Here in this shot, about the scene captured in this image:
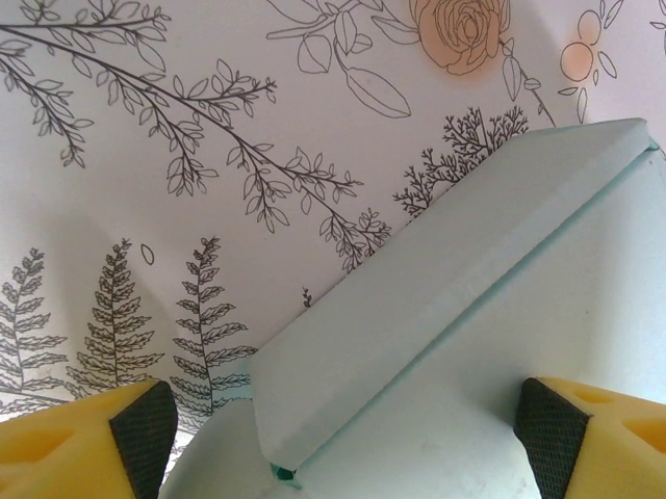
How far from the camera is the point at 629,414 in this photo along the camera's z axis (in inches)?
2.77

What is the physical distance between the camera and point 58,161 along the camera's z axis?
86 mm

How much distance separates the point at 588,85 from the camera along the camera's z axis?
0.413 ft

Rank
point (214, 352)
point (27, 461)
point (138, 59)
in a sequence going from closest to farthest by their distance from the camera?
point (27, 461) < point (138, 59) < point (214, 352)

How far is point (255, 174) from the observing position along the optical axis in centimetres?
10.0

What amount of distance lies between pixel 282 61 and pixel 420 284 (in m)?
0.061

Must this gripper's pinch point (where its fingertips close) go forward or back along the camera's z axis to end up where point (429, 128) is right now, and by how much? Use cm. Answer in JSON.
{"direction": "forward", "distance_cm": 1.8}

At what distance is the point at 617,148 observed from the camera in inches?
3.23

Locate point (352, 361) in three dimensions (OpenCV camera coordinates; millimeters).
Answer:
(3, 21, 77)

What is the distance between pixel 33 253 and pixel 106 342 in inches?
1.03

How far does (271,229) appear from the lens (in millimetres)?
105

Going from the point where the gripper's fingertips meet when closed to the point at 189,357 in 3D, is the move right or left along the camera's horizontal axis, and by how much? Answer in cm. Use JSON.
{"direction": "left", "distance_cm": 4.0}

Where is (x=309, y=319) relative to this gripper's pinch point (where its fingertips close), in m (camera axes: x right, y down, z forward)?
(-0.009, -0.016, 0.011)

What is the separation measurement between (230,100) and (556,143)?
3.08 inches

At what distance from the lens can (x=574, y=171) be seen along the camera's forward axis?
0.082 m

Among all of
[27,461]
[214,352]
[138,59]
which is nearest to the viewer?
[27,461]

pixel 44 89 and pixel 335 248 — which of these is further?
pixel 335 248

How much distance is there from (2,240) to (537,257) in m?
0.112

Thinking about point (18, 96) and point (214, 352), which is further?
point (214, 352)

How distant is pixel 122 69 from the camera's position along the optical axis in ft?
0.283

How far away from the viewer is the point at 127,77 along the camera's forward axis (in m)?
0.087

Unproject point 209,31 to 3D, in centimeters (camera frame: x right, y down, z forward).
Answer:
(-2.8, -4.9, 9.0)

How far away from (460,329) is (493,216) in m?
0.026

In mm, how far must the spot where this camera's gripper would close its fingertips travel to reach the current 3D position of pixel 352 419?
19

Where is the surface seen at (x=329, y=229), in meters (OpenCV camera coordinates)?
(-0.002, -0.006, 0.110)

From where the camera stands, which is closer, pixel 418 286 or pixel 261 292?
pixel 418 286
